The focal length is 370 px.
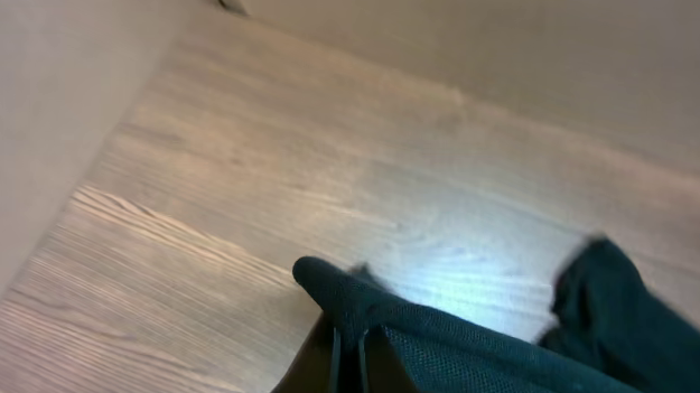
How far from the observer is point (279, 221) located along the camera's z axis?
1.770 feet

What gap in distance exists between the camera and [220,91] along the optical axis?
0.610 meters

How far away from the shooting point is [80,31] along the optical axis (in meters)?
0.480

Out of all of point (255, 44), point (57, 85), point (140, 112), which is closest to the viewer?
point (57, 85)

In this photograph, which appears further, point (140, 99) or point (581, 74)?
point (140, 99)

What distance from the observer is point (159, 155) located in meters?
0.573

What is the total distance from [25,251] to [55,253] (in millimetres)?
38

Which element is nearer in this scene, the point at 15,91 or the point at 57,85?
the point at 15,91

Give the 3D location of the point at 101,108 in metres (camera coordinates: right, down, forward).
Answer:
(-0.376, -0.134, 0.550)

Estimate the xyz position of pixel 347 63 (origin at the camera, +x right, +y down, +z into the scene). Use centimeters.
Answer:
(-0.4, -23.0, 62.9)

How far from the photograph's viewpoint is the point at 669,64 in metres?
0.398

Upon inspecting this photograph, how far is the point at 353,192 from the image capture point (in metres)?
0.554

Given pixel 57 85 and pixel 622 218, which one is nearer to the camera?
pixel 57 85

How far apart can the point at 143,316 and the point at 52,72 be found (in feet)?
1.116

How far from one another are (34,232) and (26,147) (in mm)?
131

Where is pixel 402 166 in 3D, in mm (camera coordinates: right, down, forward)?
(82, -47, 568)

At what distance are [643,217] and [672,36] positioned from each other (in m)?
0.286

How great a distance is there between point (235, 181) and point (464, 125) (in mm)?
374

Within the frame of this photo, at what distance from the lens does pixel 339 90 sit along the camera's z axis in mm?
612

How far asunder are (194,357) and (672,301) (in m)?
0.668

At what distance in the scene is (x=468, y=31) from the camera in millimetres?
477

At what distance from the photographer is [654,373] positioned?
17.71 inches

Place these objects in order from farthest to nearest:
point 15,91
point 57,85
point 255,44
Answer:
point 255,44 → point 57,85 → point 15,91
